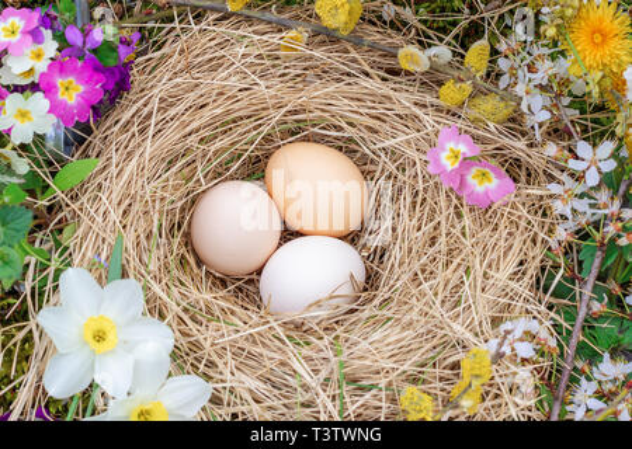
<question>Looking at this photo, what's the depth of the brown egg located at x=316, y=190?
1: 158.7 centimetres 2: 94.3 centimetres 3: 56.0 centimetres</question>
<answer>3: 56.0 centimetres</answer>
<question>Identify the larger of the green leaf located at x=72, y=176 and the white egg located at x=312, y=275.
1: the white egg 2: the green leaf</question>
<answer>1: the white egg</answer>
<question>the white egg located at x=312, y=275 how wide
1: 4.1 centimetres 2: 1.9 centimetres 3: 8.9 centimetres 4: 0.9 centimetres</question>
<answer>1: 4.1 centimetres</answer>
<question>What's the actual width across the brown egg located at x=316, y=190?
1: 20.8 centimetres 2: 5.1 centimetres 3: 10.3 centimetres</question>
<answer>2: 5.1 centimetres</answer>
<question>Looking at the white daffodil flower located at x=97, y=334, how wide is it?
1: 9.1 centimetres 2: 4.5 centimetres 3: 6.4 centimetres</question>
<answer>3: 6.4 centimetres</answer>
<question>How far is it from the brown egg located at x=316, y=190 over to the white daffodil flower located at x=97, y=334?
1: 15.2 centimetres 2: 7.4 centimetres</question>
<answer>1: 15.2 centimetres</answer>
